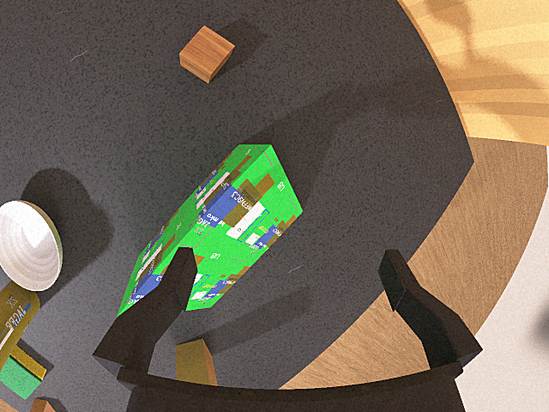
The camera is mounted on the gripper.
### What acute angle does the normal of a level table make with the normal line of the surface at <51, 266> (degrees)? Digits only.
41

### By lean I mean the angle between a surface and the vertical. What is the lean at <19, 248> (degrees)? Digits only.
54

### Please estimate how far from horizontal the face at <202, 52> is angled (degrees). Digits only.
0

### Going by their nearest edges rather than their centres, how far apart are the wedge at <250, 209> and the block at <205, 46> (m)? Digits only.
0.070

